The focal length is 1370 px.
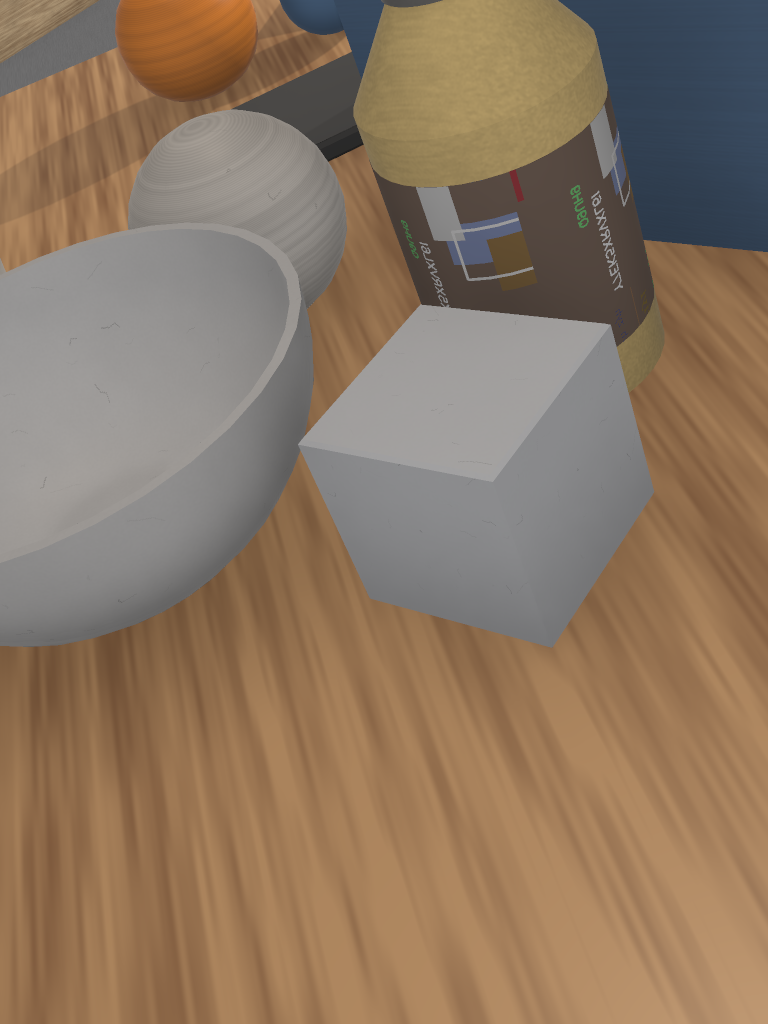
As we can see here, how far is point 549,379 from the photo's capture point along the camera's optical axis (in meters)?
0.281

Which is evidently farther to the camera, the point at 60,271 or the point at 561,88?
the point at 60,271

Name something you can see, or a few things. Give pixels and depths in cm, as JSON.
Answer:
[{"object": "cube", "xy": [484, 468], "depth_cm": 26.7}]

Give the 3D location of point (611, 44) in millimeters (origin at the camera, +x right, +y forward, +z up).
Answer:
(60, 362, 124)

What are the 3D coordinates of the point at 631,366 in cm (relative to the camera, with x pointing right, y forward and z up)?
(6.3, 34.9, 3.7)

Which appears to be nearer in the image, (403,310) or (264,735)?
(264,735)

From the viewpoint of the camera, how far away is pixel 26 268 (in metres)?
0.389

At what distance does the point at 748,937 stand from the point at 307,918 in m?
0.083

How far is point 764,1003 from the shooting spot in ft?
0.734

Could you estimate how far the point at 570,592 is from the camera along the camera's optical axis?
0.974ft

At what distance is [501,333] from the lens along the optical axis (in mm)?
299

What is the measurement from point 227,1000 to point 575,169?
7.61 inches

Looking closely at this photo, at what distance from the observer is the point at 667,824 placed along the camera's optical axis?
25.4 centimetres

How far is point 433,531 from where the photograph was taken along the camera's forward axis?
0.289m

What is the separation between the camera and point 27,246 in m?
0.542

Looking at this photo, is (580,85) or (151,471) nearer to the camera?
(580,85)

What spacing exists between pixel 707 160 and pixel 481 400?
131 mm

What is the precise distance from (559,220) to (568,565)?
0.082m
